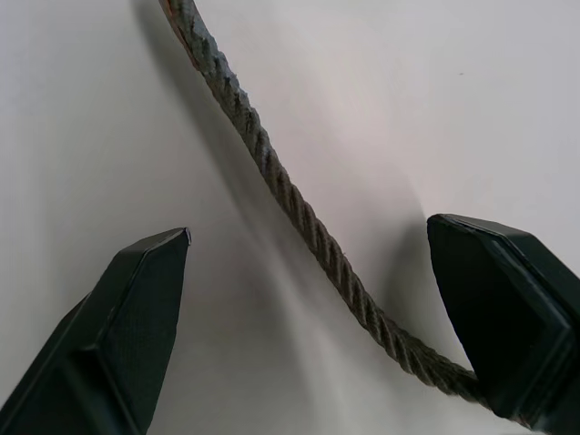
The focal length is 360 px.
Prompt: how far is the spot at (188, 37) from the spot at (164, 248) in real life
Response: 56 mm

Prompt: camera to the spot at (357, 158) distance pls
Response: 111 mm

Prompt: What's the distance from my viewpoint to the spot at (188, 37)?
Response: 93 mm

